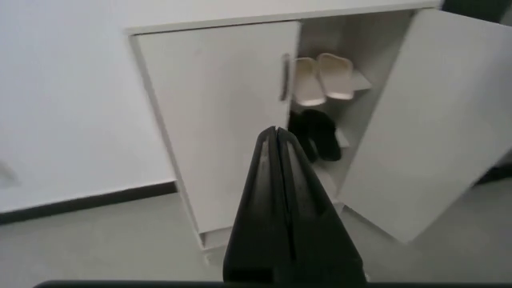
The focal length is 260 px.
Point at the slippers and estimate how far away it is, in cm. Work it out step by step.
Position in the image: (324, 75)
Endpoints: (319, 78), (353, 74)
Apparent size = √((353 − 319)² + (78 − 74)²) = 34 px
Physical size ≈ 7.8 cm
Depth = focal length × physical size / apparent size = 260 × 7.8 / 34 = 59.6 cm
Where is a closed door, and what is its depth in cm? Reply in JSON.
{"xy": [217, 112], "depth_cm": 44.8}
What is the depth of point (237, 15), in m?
0.343
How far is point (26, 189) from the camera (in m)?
0.821
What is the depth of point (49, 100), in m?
0.642
